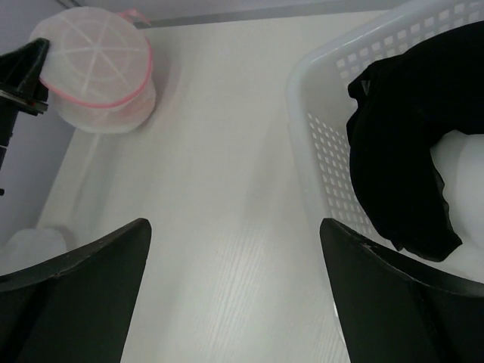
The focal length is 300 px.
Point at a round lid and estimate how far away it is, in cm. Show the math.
Pixel: (98, 62)
Edges: (42, 69), (148, 44)
Size in pixels = √((148 - 42)² + (69 - 44)²) = 109 px
True size ≈ 15.5 cm
Depth = focal length × true size / size in pixels = 300 × 15.5 / 109 = 42.7 cm
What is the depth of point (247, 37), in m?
0.46
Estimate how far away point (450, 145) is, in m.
0.22
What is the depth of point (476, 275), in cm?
21.2
